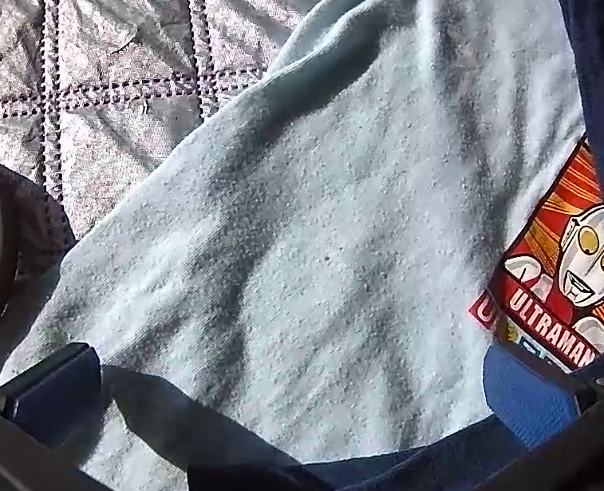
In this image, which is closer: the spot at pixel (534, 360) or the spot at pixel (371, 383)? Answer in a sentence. The spot at pixel (534, 360) is closer.
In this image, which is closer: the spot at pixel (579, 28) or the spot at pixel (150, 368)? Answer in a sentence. The spot at pixel (150, 368) is closer.
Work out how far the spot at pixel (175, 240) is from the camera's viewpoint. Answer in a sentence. It's roughly 0.16 meters from the lens.
